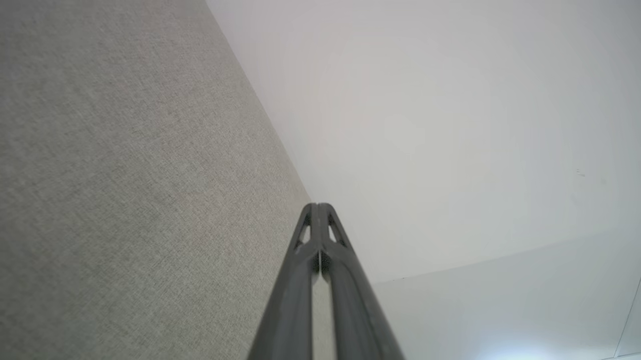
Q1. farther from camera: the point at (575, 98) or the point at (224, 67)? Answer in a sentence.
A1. The point at (575, 98) is further.

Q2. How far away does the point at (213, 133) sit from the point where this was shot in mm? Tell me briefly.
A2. Maybe 248 millimetres.

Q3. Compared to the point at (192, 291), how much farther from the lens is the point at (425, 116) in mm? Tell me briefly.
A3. Roughly 385 millimetres.

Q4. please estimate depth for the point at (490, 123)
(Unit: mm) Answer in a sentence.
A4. The depth is 536 millimetres.

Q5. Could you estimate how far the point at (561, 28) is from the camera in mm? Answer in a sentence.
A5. The depth is 420 millimetres.

